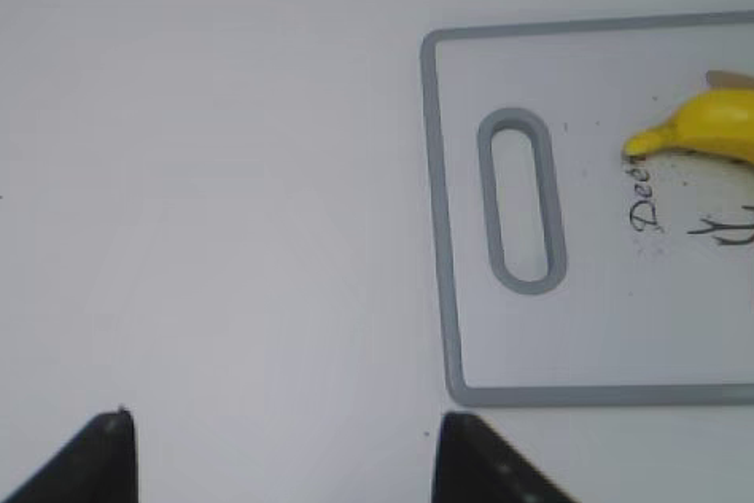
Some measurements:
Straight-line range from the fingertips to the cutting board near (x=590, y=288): 340 millimetres.
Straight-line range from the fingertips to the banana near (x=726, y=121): 389 millimetres.
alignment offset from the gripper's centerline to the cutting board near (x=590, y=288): Right by 167 millimetres; down by 84 millimetres.
